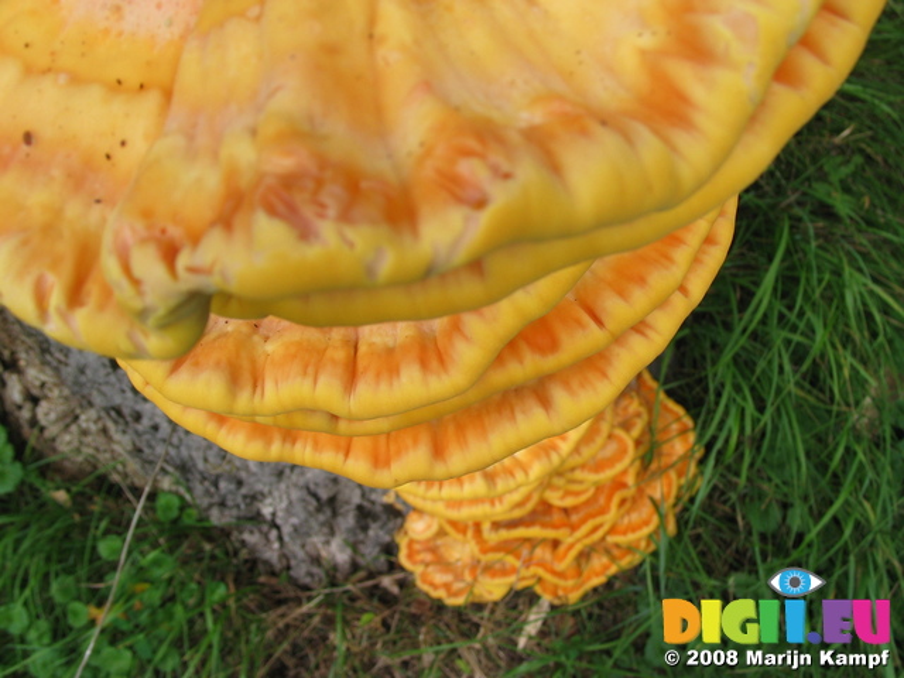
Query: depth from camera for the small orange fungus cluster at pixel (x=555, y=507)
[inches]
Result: Approx. 26.3 in.
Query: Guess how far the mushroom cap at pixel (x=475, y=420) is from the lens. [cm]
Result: Approx. 47.4 cm.
